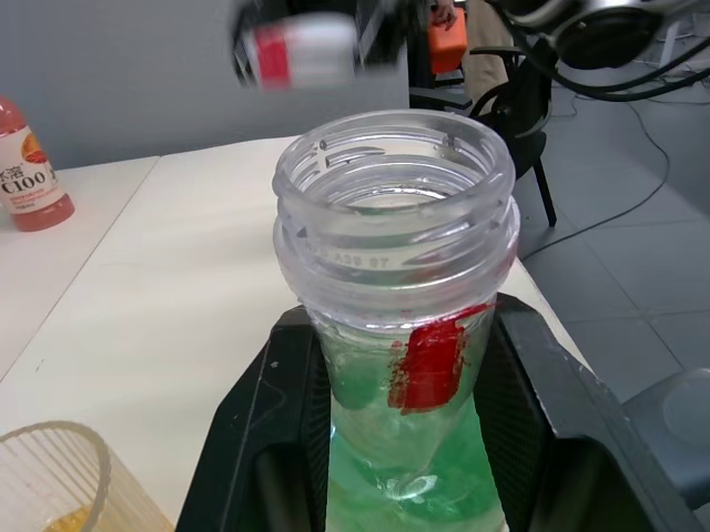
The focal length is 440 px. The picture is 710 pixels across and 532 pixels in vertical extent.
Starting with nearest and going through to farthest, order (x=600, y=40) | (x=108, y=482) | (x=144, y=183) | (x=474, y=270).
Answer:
(x=474, y=270), (x=108, y=482), (x=600, y=40), (x=144, y=183)

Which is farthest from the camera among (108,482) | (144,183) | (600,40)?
(144,183)

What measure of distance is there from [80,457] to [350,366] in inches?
5.55

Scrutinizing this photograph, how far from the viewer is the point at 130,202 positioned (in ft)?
1.725

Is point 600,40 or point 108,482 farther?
point 600,40

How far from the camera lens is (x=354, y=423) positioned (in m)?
0.083

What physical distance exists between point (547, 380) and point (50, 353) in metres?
0.374

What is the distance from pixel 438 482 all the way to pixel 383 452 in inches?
0.66

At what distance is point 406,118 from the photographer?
2.91 inches

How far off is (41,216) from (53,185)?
0.125ft

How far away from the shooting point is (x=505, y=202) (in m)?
0.061

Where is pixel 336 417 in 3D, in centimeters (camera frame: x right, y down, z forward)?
(-0.4, 3.0, 8.7)

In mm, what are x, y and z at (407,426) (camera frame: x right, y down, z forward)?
(9, 28, 77)

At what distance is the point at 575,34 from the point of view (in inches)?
10.08

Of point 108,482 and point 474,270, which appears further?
point 108,482

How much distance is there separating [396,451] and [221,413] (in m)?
0.039

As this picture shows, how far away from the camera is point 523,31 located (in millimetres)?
267

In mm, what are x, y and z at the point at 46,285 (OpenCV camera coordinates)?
(-287, 18, 401)

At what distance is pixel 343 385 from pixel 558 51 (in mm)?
278

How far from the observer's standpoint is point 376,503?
0.327 ft

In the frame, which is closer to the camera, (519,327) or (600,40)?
(519,327)

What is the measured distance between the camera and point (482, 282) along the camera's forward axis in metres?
0.061

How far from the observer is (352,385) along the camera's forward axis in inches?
2.86
